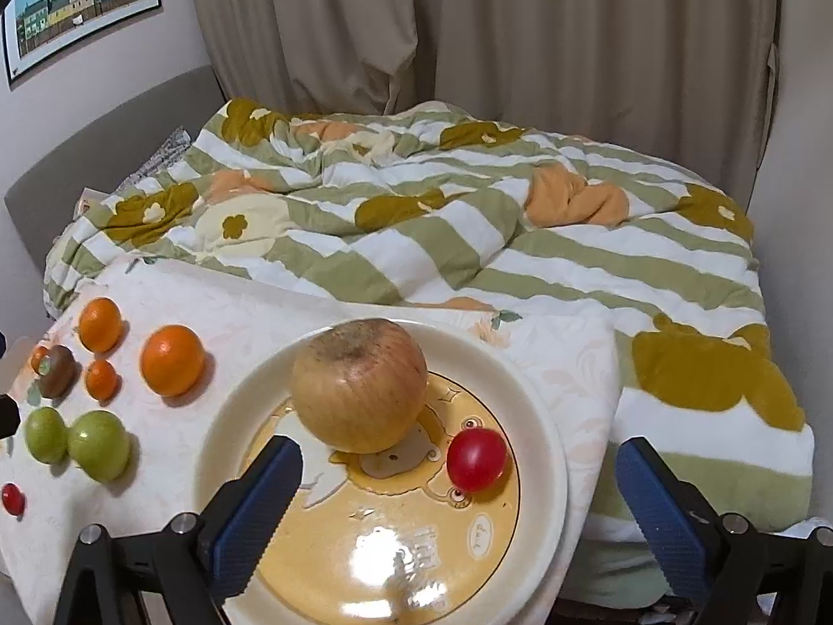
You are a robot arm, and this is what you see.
[request] If the image is read out row by row starting from the top, is the orange at x=172, y=357 reached before the small red tomato at x=477, y=453?
[reply] yes
[request] To crop this photo so the orange at x=172, y=357 stays in but the small red tomato at x=477, y=453 is cut off, which side should I trim from, right or left?
[reply] right
[request] An arrow drawn on the photo from the small red tomato at x=477, y=453 to the orange at x=172, y=357 points which way horizontally, right or left?
[reply] left
[request] Treated as a south-up map, would the orange at x=172, y=357 lie to the south of the small red tomato at x=477, y=453?
[reply] yes
